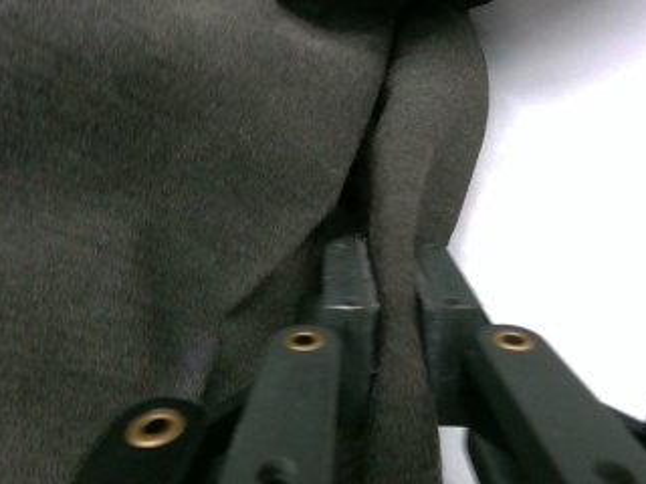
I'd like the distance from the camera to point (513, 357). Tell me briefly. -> Point (513, 357) is at a depth of 6.4 centimetres.
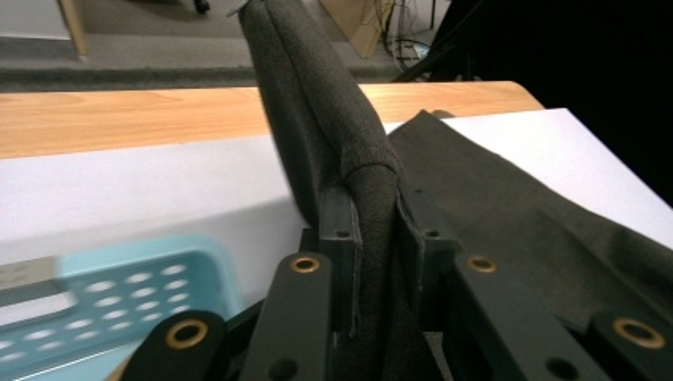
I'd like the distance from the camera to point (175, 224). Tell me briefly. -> Point (175, 224) is at a depth of 25.4 centimetres.
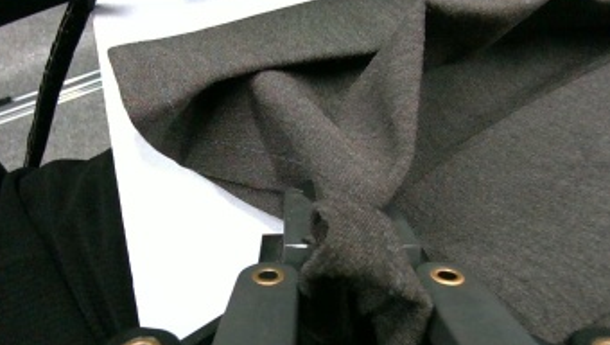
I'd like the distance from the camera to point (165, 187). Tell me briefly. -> Point (165, 187) is at a depth of 12.9 centimetres.
